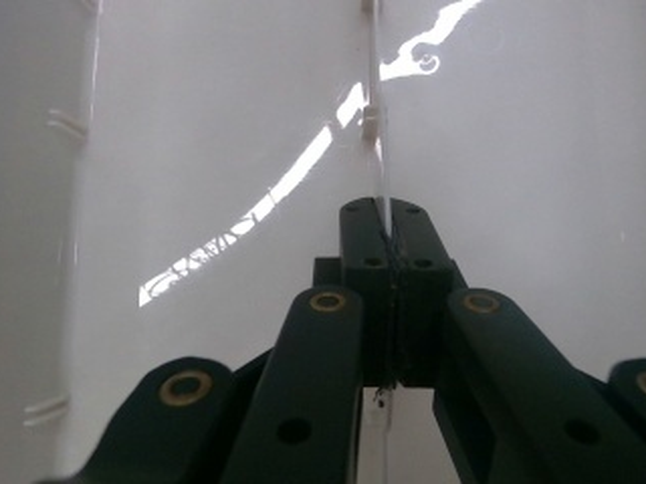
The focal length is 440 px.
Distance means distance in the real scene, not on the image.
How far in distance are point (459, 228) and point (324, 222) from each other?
0.06 meters

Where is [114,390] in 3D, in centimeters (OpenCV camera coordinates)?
(-8.5, 6.0, 18.3)

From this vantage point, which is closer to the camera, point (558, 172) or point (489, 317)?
point (489, 317)

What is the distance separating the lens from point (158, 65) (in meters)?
0.19

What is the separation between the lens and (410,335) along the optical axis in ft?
0.28

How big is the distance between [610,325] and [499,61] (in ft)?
0.38

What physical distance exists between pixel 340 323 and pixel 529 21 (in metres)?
0.17

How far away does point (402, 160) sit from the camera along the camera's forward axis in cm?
17.8

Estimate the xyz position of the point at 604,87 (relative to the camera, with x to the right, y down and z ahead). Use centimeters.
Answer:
(11.6, -6.4, 17.2)

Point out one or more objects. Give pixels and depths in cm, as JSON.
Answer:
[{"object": "lid", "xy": [374, 152], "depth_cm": 17.9}]

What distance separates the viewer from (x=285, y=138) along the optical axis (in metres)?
0.18

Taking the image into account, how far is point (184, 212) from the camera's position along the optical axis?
7.32 inches

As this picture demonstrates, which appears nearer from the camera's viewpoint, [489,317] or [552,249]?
[489,317]

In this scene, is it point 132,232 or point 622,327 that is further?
point 132,232

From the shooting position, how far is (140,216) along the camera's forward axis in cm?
18.8

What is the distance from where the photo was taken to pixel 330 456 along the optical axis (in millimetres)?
50

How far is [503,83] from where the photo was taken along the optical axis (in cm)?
17.6

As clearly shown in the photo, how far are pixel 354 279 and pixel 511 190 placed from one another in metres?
0.11
